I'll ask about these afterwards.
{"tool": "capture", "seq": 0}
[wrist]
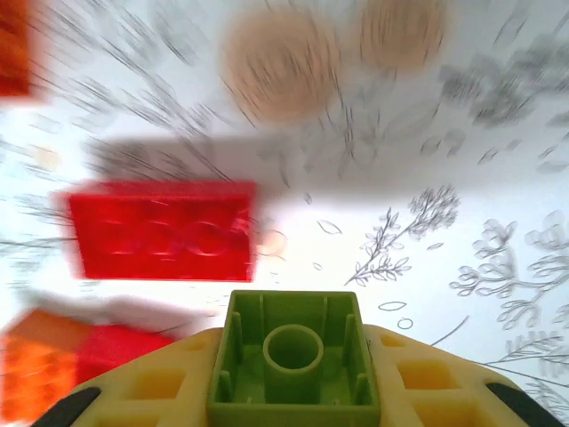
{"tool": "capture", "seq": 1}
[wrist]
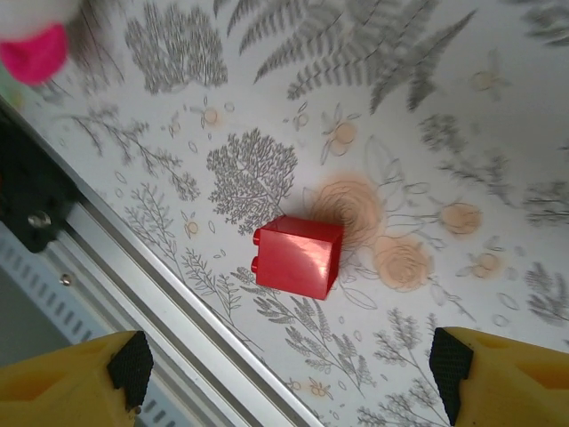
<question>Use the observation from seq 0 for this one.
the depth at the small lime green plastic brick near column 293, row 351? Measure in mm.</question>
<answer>86</answer>
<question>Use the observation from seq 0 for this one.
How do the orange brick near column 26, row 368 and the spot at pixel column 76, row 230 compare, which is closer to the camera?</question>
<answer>spot at pixel column 76, row 230</answer>
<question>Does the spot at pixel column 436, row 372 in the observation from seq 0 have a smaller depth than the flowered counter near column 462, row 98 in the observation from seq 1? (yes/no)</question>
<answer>Yes.</answer>
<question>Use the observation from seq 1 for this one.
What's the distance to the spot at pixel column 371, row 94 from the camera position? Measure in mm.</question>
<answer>176</answer>
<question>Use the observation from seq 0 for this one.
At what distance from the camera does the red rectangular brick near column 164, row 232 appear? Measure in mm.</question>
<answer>117</answer>
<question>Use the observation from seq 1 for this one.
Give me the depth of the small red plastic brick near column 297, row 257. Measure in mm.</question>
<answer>173</answer>
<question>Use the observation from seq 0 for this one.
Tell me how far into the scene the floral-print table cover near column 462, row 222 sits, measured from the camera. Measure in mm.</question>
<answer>133</answer>
